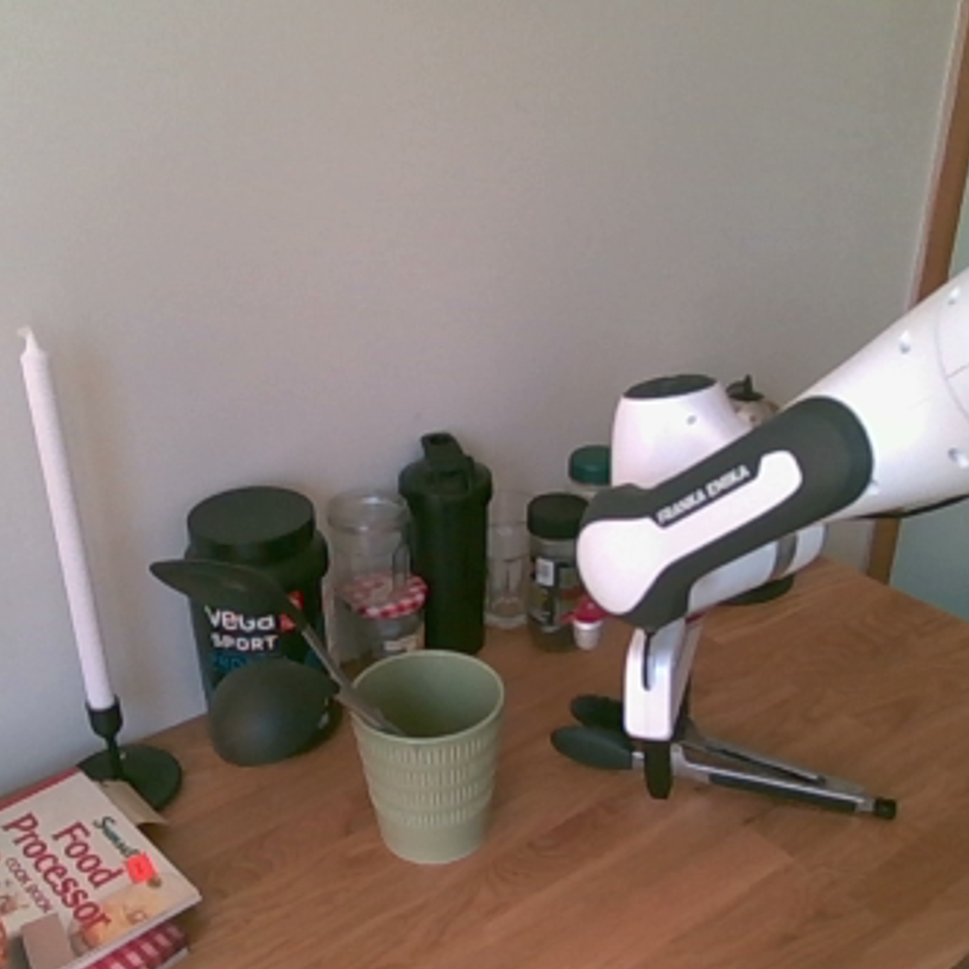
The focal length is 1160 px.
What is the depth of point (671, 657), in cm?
86.3
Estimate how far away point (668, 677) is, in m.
0.861
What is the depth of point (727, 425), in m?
0.805
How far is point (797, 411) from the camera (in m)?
0.614
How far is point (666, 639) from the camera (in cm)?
86.9
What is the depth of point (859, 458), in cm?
59.4
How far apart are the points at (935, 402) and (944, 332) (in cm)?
3.4
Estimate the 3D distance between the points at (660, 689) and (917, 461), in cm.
31.9
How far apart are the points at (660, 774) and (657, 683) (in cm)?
12.8
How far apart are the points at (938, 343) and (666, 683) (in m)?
0.361
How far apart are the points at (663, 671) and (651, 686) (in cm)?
1.5
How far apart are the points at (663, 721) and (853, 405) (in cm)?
34.0
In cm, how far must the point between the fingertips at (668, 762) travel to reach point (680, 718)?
4.5
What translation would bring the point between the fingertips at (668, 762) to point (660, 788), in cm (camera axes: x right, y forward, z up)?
-1.5, -4.4, -1.6
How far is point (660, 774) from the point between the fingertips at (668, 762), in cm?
5.9
